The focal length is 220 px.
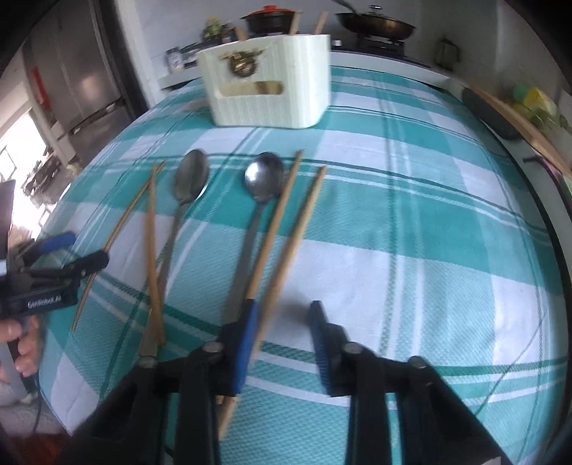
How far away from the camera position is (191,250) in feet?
0.533

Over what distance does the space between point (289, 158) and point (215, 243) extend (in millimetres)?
119

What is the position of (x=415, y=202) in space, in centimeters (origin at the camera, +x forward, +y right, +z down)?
(16.8, 11.9, -4.0)

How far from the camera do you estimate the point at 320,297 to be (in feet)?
0.435

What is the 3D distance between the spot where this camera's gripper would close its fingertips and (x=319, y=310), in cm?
2.8

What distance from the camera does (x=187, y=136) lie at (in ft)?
0.931

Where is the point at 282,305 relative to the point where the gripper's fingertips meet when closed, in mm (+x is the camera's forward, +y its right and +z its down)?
(3, -1, -1)

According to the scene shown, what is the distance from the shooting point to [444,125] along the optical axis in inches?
10.11

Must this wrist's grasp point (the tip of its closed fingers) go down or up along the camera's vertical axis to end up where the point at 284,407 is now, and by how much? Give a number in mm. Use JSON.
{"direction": "down", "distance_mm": 52}

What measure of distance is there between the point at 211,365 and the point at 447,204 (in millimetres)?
222

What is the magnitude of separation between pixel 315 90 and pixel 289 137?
0.239 ft

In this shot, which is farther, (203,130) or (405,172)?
(203,130)

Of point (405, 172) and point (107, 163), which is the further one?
point (107, 163)

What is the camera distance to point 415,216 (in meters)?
0.159

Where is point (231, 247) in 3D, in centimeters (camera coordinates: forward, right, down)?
(16.0, -3.7, 0.0)

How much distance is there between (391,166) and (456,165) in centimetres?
10.6

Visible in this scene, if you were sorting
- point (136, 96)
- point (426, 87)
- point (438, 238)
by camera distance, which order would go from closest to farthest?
1. point (438, 238)
2. point (426, 87)
3. point (136, 96)

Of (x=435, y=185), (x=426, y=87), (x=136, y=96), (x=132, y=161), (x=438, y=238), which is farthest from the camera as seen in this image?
(x=136, y=96)

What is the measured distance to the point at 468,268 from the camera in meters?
0.126

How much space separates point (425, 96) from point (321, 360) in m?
0.592

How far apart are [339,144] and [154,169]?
0.769ft

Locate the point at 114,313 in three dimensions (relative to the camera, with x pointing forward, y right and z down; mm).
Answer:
(135, -137, 55)

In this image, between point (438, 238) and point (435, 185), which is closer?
point (438, 238)

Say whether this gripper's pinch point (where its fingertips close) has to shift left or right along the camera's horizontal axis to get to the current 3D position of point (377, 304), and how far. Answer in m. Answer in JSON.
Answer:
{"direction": "right", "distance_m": 0.059}

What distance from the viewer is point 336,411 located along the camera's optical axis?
0.093 meters

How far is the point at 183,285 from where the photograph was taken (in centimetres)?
14.6

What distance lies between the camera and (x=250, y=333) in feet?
0.311
